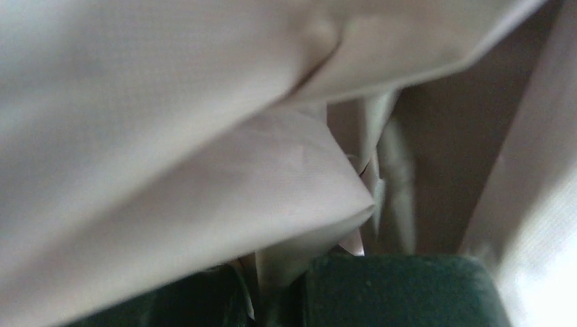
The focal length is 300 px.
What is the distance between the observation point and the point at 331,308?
1.19 inches

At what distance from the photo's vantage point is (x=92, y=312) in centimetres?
3.0

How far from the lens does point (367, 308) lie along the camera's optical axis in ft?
0.099

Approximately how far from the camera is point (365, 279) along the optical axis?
0.032 m

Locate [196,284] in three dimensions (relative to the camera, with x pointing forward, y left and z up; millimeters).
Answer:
(39, 12, -16)

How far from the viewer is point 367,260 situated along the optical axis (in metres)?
0.033

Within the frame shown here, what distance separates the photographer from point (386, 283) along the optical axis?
32mm

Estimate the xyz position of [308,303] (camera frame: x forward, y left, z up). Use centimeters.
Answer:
(3.1, -0.2, -1.5)

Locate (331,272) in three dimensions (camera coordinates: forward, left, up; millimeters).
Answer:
(33, -5, -12)

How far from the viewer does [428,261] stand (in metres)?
0.034

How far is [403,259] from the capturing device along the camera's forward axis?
0.033m

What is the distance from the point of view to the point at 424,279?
0.032m
